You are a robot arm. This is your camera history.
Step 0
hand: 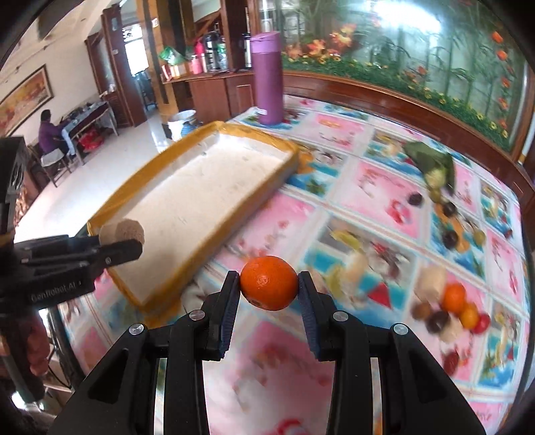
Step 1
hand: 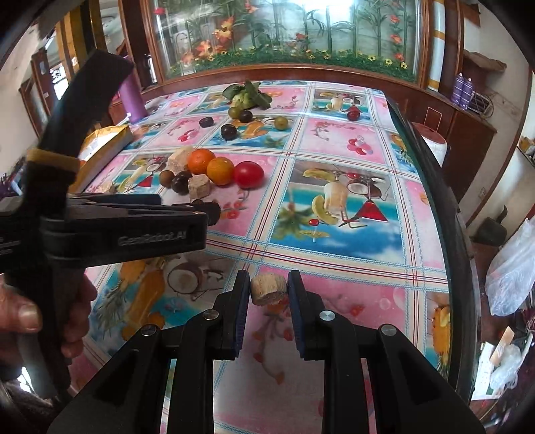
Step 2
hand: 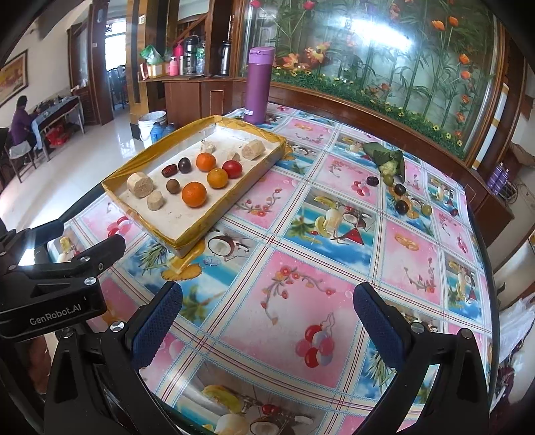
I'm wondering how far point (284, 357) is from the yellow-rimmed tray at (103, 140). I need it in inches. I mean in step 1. That's roughly 24.3 inches.
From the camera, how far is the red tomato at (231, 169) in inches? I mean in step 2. The red tomato at (231, 169) sits about 12.5 inches away.
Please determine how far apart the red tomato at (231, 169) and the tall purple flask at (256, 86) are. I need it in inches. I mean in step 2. Looks like 11.5 inches.
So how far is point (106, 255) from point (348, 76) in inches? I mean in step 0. Roughly 52.1 inches.
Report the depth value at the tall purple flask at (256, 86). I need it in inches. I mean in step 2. Roughly 17.2 inches.
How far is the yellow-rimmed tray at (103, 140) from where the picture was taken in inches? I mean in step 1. It's roughly 15.5 inches from the lens.
